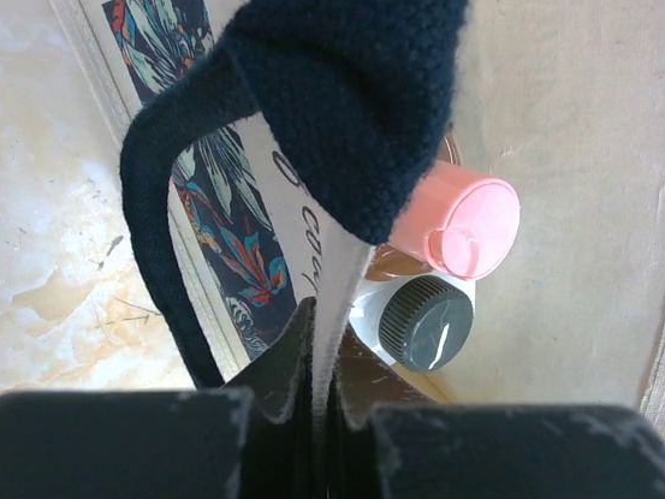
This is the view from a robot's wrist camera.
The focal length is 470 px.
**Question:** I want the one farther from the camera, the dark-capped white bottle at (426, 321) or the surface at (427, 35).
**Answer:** The dark-capped white bottle at (426, 321) is the more distant one.

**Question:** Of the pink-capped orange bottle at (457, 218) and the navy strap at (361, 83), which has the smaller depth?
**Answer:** Closer: the navy strap

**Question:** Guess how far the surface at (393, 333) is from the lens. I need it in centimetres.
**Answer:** Estimated at 16.2 centimetres.

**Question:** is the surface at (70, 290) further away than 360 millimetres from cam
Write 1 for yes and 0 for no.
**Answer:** 0

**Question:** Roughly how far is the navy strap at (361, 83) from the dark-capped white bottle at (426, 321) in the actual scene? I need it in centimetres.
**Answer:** They're about 11.6 centimetres apart.

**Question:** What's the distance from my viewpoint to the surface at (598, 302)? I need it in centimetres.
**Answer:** Roughly 20.3 centimetres.

